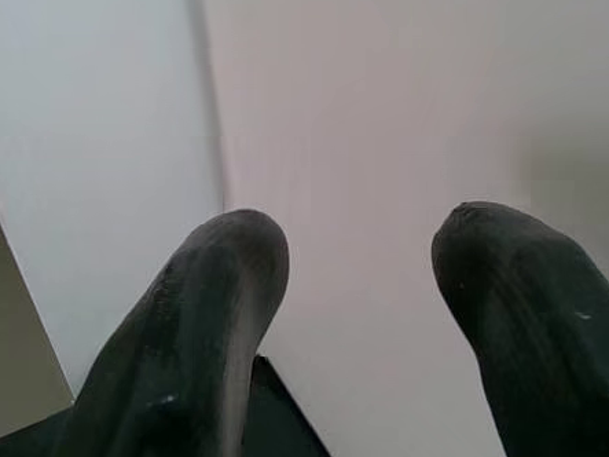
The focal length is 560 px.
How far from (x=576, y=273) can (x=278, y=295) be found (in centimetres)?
4.8

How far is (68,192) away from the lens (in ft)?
1.412

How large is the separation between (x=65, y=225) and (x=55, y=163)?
0.051 meters

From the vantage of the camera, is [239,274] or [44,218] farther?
[44,218]

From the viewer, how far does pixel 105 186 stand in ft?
1.452

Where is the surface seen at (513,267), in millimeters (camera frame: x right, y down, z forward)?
(28, 5, 74)

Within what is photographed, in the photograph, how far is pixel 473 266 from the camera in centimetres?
8.4

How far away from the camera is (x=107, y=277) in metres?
0.470

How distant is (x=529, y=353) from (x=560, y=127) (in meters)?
0.077

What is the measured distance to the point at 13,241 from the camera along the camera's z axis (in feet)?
1.403

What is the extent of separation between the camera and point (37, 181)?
417 millimetres

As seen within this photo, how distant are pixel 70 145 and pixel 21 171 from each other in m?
0.039

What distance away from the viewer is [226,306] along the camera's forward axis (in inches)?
2.79

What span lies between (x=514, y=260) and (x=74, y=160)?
0.406 metres

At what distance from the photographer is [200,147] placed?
0.466 meters

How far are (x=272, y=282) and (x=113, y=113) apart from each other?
0.369 metres

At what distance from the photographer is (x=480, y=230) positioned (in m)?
0.086

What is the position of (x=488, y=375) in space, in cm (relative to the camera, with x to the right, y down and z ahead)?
(2.6, 2.1, 8.0)

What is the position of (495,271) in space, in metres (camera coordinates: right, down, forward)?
(0.026, 0.006, 0.078)
